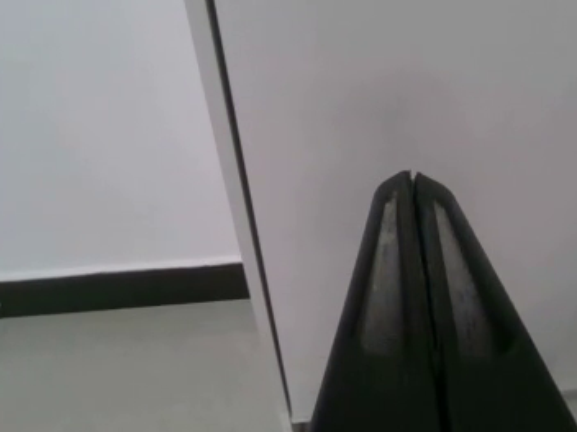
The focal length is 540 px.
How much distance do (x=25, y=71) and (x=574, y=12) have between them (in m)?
0.475

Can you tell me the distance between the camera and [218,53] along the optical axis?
0.702ft

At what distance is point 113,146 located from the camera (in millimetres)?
581

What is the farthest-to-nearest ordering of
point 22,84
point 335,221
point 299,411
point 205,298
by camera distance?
point 205,298 > point 22,84 > point 299,411 > point 335,221

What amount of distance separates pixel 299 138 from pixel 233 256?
0.465 m

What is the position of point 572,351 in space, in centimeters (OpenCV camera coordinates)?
(27.5, 13.2, 48.6)

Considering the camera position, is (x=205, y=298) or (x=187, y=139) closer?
(x=187, y=139)

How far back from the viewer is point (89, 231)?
2.179 ft

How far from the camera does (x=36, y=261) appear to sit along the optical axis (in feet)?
2.288

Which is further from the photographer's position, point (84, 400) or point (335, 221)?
point (84, 400)

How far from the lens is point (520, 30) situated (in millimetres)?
216

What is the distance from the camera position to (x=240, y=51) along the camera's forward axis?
213 mm

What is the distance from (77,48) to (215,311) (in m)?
0.366

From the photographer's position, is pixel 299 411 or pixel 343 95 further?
pixel 299 411

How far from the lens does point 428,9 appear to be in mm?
206

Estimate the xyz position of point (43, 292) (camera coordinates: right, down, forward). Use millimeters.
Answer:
(-303, 96, 726)

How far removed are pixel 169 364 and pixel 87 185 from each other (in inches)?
9.27

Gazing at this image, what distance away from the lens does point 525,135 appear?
253 millimetres

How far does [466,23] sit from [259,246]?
153 millimetres

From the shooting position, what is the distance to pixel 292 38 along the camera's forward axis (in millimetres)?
209

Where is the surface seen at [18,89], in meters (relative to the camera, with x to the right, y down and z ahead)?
(-0.246, -0.118, 0.538)

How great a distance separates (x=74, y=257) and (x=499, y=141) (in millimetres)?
573

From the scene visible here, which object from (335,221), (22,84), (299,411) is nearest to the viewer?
(335,221)
